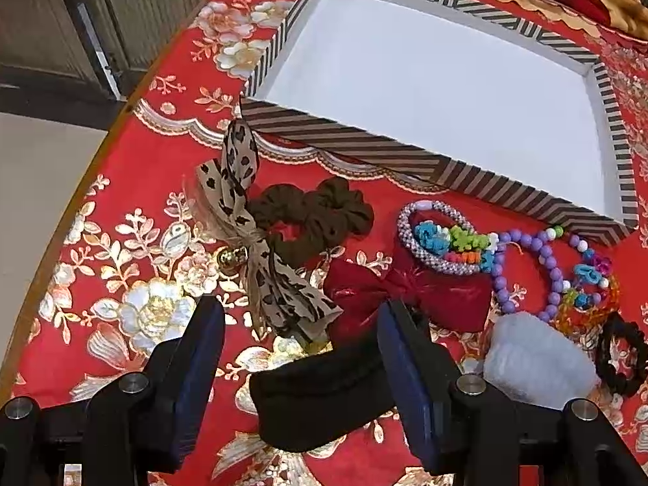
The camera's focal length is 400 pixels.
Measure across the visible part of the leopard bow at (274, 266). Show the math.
True size ≈ 12.3 cm
Opposite edges: (220, 155), (312, 341)
Size in the image = √((312 − 220)² + (341 − 155)²) = 208 px
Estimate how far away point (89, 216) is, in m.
0.253
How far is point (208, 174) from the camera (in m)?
0.248
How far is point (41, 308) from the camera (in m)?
0.221
